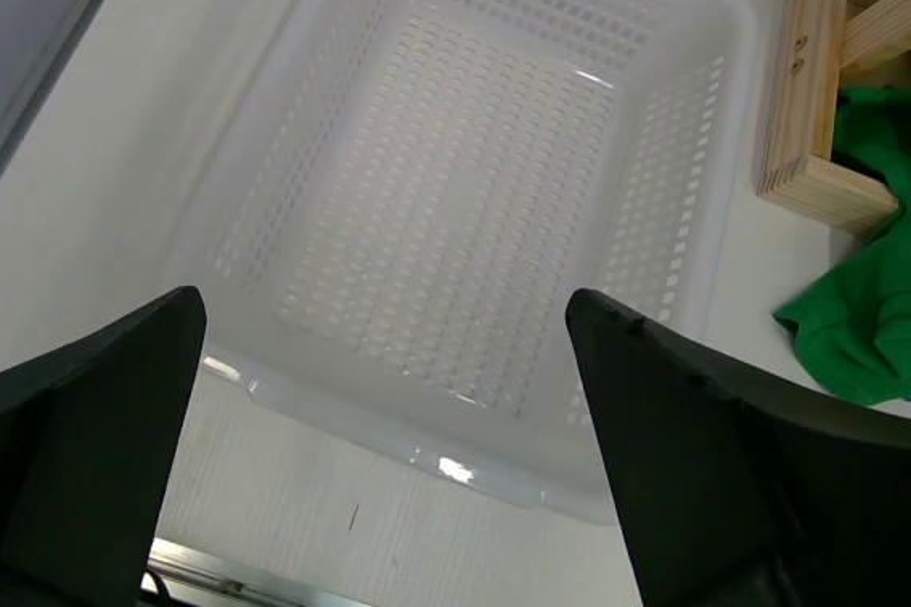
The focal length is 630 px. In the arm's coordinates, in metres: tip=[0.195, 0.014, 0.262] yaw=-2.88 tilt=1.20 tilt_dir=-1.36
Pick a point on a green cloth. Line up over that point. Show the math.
Green cloth: pixel (849, 325)
Where the gripper would land: (334, 387)
Gap right in the picture ~ 0.358 m
Gap up in the picture ~ 0.050 m
Picture right, in the arm's axes = (cos(yaw), sin(yaw)) = (cos(-2.88), sin(-2.88)) = (-0.966, -0.259)
Picture up, in the arm's axes = (-sin(yaw), cos(yaw)) = (0.259, -0.966)
Move = gap right * picture right + gap up * picture up = 0.358 * (-0.966, -0.259) + 0.050 * (0.259, -0.966) = (-0.333, -0.141) m
New position = tip + move = (0.195, 0.014) + (-0.333, -0.141) = (-0.138, -0.127) m
Length of the move = sqrt((-0.333)**2 + (-0.141)**2) = 0.362 m
Already lined up (within 0.02 m)? 0.362 >= 0.02, so no
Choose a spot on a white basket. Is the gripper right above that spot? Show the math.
White basket: pixel (487, 124)
Where the gripper would land: (334, 387)
Gap right in the picture ~ 0.104 m
Gap up in the picture ~ 0.191 m
Picture right, in the arm's axes = (cos(yaw), sin(yaw)) = (cos(-2.88), sin(-2.88)) = (-0.966, -0.259)
Picture up, in the arm's axes = (-sin(yaw), cos(yaw)) = (0.259, -0.966)
Move = gap right * picture right + gap up * picture up = 0.104 * (-0.966, -0.259) + 0.191 * (0.259, -0.966) = (-0.051, -0.211) m
New position = tip + move = (0.195, 0.014) + (-0.051, -0.211) = (0.144, -0.197) m
Length of the move = sqrt((-0.051)**2 + (-0.211)**2) = 0.217 m
Lined up (within 0.02 m)? 0.217 >= 0.02, so no
